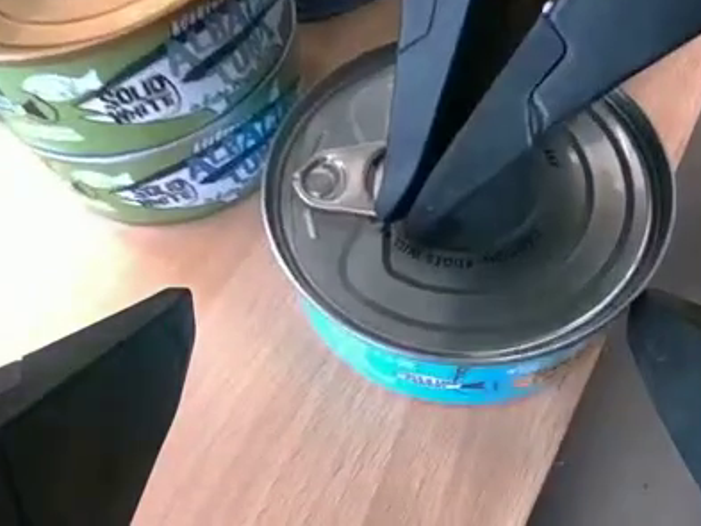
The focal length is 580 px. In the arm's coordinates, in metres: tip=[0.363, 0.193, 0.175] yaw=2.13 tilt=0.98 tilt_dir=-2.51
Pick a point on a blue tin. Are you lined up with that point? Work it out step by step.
Blue tin: pixel (473, 270)
Where the gripper would land if it went straight down: (415, 314)
Gap right in the image: about 0.013 m
Gap up in the image: about 0.009 m
Image right, in the arm's axes = (cos(yaw), sin(yaw)) = (cos(2.13), sin(2.13)) = (-0.531, 0.848)
Image up, in the arm's axes = (-sin(yaw), cos(yaw)) = (-0.848, -0.531)
Move = gap right * image right + gap up * image up = 0.013 * (-0.531, 0.848) + 0.009 * (-0.848, -0.531) = (-0.015, 0.006) m
New position = tip + move = (0.363, 0.193) + (-0.015, 0.006) = (0.348, 0.199) m
Length of the move = sqrt((-0.015)^2 + 0.006^2) = 0.016 m
Lined up (within 0.02 m)? 0.016 < 0.02, so yes
